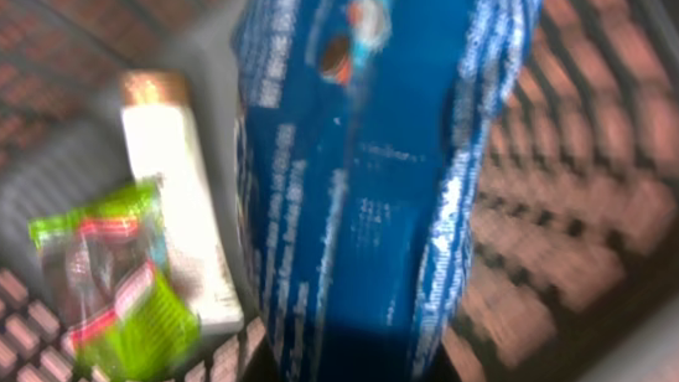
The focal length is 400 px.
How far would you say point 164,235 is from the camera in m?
0.310

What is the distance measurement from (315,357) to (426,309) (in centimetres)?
1.9

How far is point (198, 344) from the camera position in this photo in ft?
1.127

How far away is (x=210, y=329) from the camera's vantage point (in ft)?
1.133

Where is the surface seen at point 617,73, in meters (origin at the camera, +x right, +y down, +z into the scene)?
(0.143, -0.060, 0.204)

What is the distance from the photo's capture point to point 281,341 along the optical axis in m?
0.065

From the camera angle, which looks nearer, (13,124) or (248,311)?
(13,124)

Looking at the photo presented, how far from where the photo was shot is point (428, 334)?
2.50 inches

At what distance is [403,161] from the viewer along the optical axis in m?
0.063

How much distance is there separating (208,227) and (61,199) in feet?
0.421

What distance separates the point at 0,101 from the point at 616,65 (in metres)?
0.362

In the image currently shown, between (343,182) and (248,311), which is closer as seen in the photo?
(343,182)

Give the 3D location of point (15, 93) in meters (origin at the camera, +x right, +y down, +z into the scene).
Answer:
(-0.210, -0.063, 0.261)

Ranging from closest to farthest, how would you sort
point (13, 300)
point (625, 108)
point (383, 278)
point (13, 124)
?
point (383, 278) → point (625, 108) → point (13, 124) → point (13, 300)

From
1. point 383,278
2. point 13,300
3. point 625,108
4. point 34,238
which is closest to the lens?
point 383,278

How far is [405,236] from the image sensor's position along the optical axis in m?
0.062

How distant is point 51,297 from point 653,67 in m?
0.439

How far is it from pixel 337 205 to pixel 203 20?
0.326 meters

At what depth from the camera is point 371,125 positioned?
63mm

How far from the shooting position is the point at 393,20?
0.064 metres

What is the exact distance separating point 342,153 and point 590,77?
0.706 ft

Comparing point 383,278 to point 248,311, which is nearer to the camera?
point 383,278

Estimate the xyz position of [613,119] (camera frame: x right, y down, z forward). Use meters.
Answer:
(0.148, -0.038, 0.213)
